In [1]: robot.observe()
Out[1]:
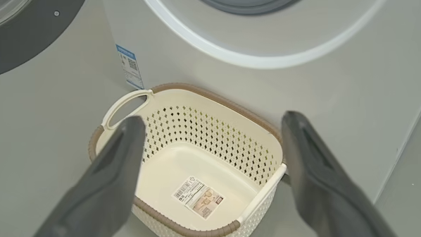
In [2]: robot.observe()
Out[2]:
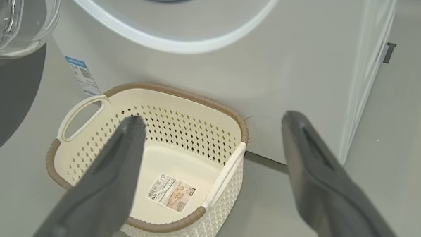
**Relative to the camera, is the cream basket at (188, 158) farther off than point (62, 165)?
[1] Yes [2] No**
1

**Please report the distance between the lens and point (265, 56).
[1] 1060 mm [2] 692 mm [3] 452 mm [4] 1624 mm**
3

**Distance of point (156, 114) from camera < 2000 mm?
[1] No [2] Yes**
2

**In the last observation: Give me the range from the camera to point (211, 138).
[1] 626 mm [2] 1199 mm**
1

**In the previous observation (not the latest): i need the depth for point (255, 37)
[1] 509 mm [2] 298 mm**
1

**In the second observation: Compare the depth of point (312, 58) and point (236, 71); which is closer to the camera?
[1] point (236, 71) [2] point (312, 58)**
2

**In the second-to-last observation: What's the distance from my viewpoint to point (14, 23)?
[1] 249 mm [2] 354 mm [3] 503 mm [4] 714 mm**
3

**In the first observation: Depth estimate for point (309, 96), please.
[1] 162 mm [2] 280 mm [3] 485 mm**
3

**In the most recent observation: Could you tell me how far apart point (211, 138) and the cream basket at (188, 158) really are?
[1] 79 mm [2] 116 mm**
1

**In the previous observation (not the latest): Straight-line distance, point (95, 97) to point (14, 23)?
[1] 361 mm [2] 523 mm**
1

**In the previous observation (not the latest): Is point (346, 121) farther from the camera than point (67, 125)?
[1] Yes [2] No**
2

